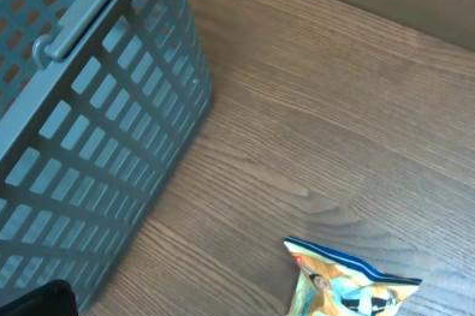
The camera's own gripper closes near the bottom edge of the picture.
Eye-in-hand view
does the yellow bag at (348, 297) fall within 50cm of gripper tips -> Yes
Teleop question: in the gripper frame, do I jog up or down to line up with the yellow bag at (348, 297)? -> Down
